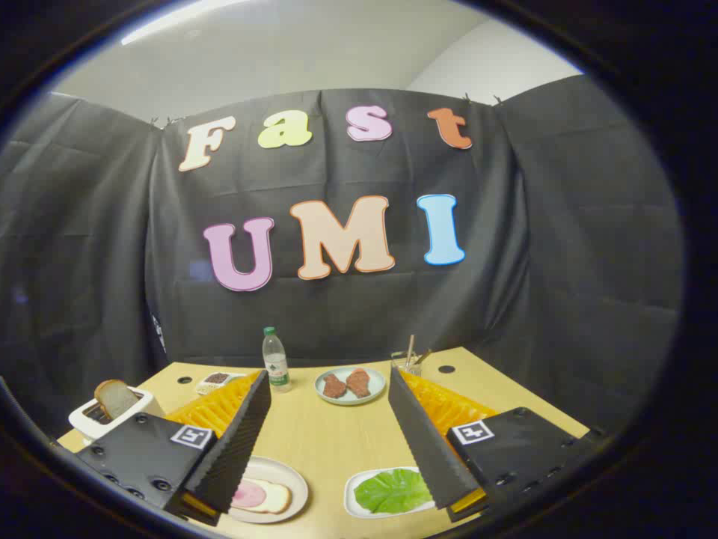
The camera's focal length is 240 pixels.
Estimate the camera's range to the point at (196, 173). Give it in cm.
About 89.2 cm
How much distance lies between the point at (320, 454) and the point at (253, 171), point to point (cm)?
About 115.1 cm
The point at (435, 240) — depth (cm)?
About 97.4 cm
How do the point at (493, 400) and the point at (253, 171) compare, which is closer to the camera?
The point at (493, 400)
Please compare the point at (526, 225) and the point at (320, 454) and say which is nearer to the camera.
The point at (320, 454)
